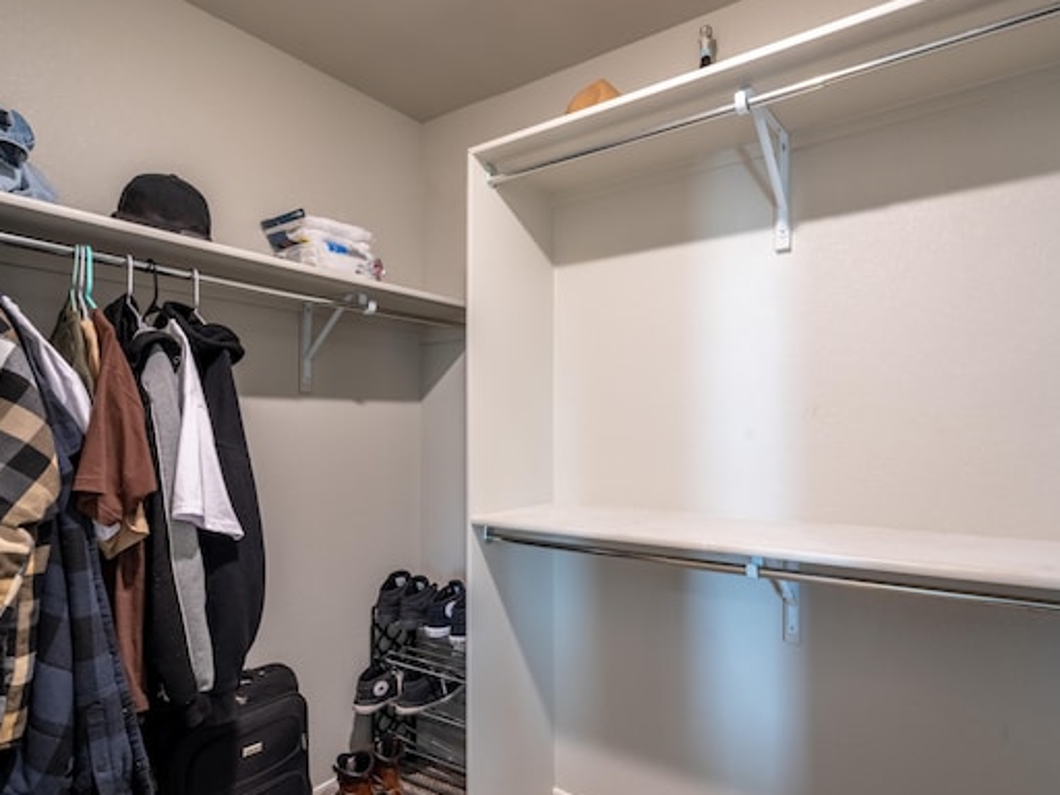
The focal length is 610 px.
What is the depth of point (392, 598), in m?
2.057
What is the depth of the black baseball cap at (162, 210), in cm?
137.9
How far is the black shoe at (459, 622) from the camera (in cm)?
189.2
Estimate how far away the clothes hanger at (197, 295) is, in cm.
135.3
